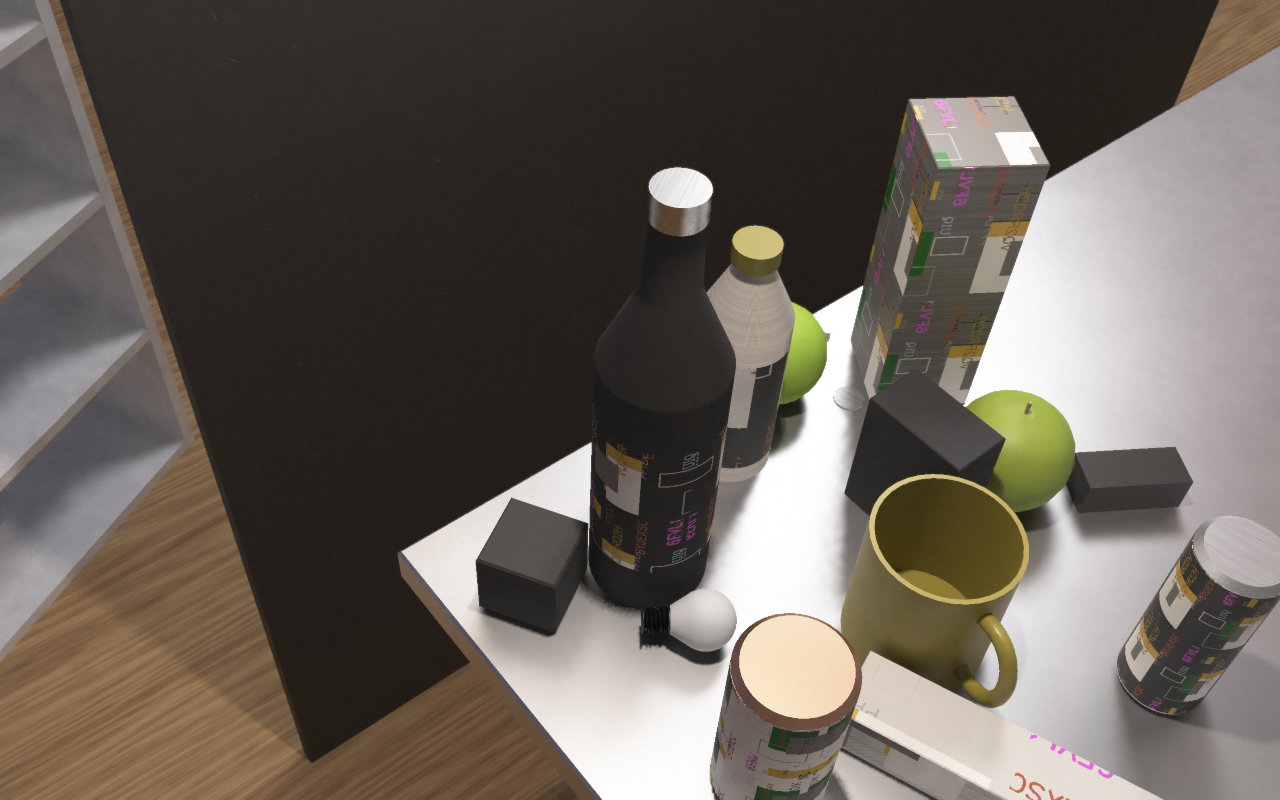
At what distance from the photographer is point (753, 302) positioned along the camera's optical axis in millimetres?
749

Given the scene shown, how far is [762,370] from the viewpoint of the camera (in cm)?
77.8

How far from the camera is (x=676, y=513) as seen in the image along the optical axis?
717 mm

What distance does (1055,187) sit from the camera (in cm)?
109.4

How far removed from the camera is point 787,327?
2.520ft

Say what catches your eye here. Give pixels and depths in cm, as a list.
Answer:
- box [946,240]: 79.2 cm
- mug [946,560]: 79.4 cm

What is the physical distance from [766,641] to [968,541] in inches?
7.71

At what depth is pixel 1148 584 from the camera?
0.818 metres

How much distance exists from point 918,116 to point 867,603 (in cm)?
30.1

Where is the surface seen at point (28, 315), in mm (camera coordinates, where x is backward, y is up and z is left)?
(-1736, 116, 841)

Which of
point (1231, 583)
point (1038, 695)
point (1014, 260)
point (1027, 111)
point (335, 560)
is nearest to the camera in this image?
point (1231, 583)

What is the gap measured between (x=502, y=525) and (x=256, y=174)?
0.393m

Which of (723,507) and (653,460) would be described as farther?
(723,507)

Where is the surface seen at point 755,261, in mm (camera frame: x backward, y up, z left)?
(-730, 80, -67)

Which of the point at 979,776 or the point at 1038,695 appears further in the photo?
the point at 1038,695

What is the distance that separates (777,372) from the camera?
0.790m

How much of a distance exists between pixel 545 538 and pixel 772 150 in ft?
2.545

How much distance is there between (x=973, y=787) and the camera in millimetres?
684
